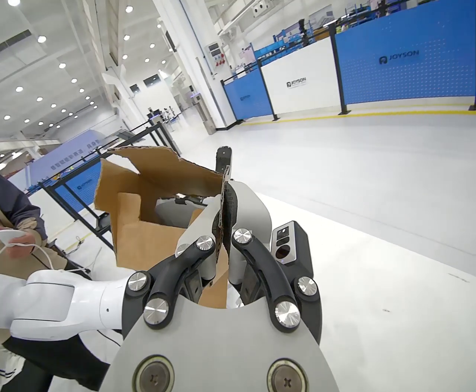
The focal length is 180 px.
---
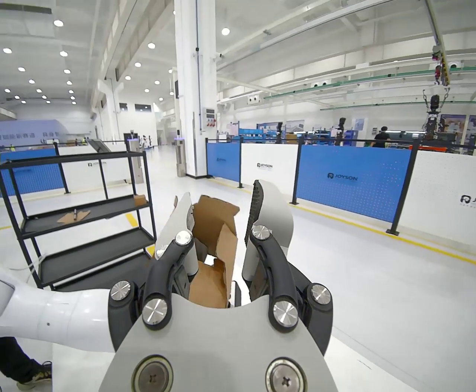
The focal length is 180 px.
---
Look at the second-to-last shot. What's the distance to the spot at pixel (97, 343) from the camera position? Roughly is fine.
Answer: around 1.3 m
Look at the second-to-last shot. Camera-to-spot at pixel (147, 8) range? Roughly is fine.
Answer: around 4.3 m
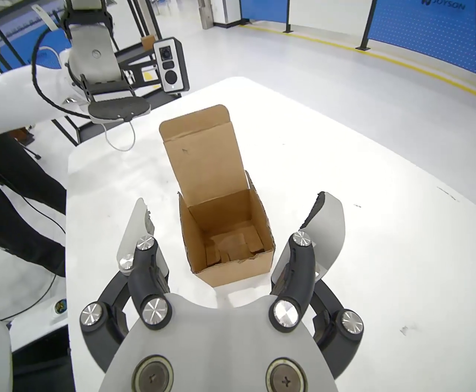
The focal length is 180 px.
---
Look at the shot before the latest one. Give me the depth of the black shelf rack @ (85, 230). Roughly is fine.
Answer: around 2.2 m
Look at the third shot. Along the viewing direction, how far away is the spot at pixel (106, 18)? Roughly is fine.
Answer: around 0.2 m
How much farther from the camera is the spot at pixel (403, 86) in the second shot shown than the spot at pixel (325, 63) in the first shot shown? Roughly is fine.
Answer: 1.4 m
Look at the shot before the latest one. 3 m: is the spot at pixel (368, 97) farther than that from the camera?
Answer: yes
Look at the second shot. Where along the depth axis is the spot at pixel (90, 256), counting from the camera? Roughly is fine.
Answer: around 1.3 m
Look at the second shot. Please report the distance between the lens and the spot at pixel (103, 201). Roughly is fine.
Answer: around 1.4 m
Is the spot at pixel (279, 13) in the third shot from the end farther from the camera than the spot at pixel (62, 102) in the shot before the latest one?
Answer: no
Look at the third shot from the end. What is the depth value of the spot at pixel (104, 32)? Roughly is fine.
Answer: around 4.4 m
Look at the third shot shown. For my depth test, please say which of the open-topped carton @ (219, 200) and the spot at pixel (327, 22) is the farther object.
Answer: the spot at pixel (327, 22)
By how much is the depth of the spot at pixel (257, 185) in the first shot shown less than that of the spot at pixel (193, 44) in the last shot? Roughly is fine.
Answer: 1.1 m
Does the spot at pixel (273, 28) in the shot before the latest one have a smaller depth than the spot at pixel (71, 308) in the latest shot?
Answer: no
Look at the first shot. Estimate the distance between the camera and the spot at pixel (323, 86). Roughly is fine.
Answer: around 2.6 m
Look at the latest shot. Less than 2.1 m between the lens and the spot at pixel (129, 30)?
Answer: no
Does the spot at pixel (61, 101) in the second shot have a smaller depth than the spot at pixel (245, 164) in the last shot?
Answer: no
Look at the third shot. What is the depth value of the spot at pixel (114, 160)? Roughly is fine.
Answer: around 0.4 m
